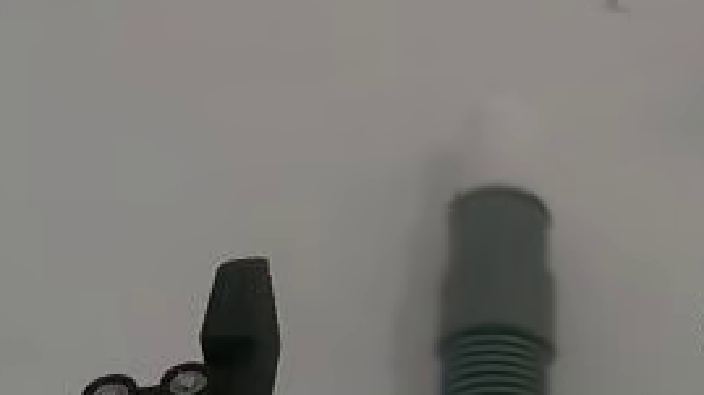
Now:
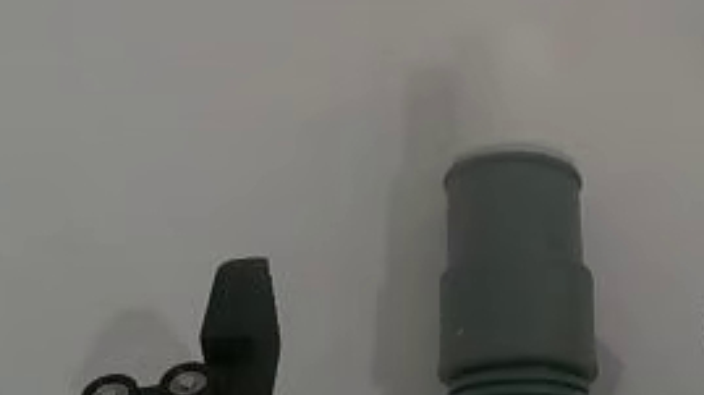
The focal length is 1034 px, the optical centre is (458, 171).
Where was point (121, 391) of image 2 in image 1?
on the gripper
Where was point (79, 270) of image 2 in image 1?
hidden
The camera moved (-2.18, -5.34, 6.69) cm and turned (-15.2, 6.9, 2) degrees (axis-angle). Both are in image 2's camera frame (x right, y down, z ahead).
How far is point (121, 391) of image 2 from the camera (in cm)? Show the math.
Same point in image 1: it moves with the camera, so can't triangulate
Depth by eye: about 14.8 cm
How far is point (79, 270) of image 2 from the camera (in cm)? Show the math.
Same point in image 1: hidden, so can't triangulate
Depth by eye: about 22.1 cm
